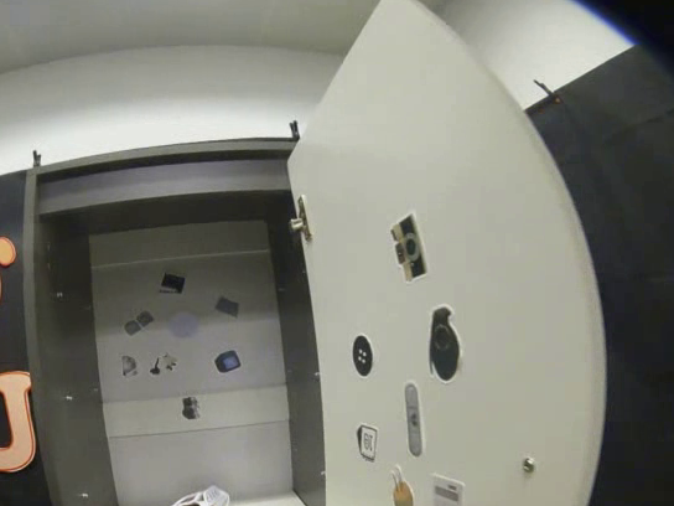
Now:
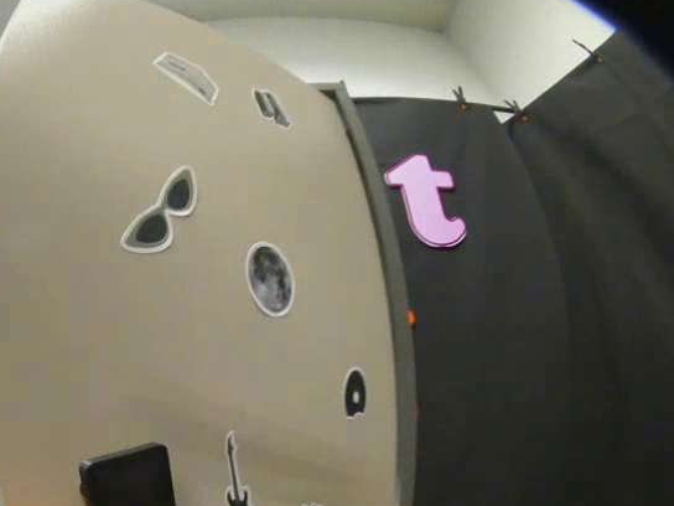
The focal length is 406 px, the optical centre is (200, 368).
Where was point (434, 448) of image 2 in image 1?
hidden
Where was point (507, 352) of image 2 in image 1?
hidden
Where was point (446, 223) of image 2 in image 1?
hidden
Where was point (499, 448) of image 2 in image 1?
hidden
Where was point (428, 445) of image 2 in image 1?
hidden
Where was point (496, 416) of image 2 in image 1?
hidden
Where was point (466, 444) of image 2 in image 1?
hidden
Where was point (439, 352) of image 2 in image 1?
hidden
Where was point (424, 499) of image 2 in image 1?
out of view
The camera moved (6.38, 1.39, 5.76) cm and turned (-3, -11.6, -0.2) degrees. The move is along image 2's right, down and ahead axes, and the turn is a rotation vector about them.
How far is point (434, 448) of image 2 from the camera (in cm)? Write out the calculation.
Same point in image 1: hidden, so can't triangulate
Depth by eye ≈ 81.4 cm
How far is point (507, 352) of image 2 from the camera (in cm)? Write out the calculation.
Same point in image 1: hidden, so can't triangulate
Depth by eye ≈ 74.3 cm
